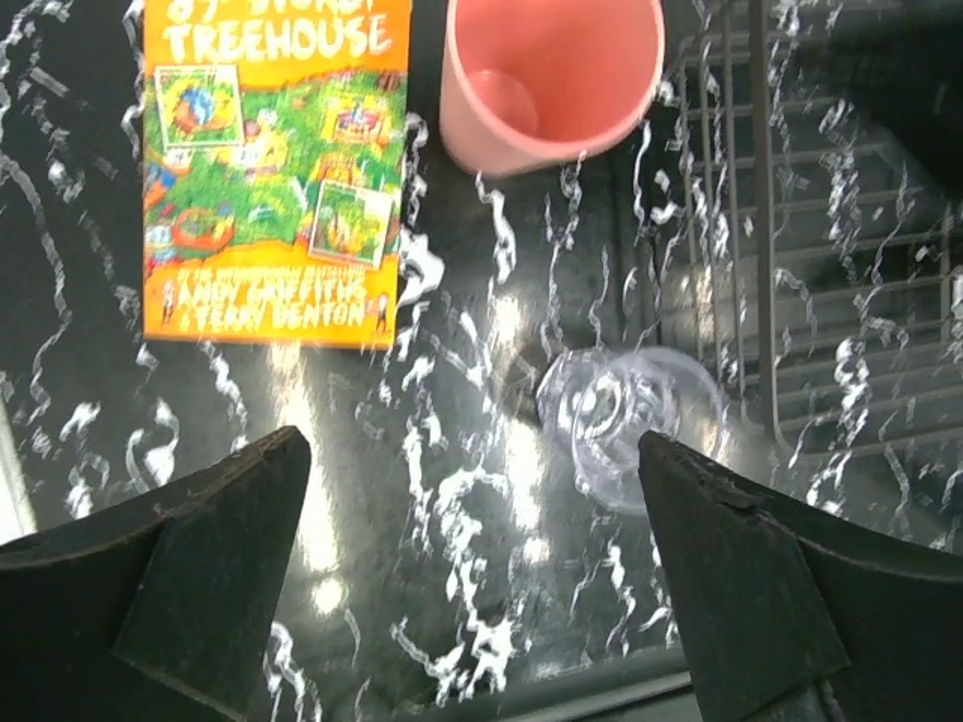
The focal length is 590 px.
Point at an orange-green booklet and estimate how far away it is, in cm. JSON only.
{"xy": [276, 97], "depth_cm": 30.1}
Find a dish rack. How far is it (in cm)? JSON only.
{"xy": [810, 279], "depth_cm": 40.4}
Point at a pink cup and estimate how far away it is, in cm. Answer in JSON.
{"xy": [549, 81], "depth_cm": 32.0}
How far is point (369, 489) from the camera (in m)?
0.36
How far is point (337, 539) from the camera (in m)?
0.36
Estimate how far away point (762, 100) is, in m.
0.27
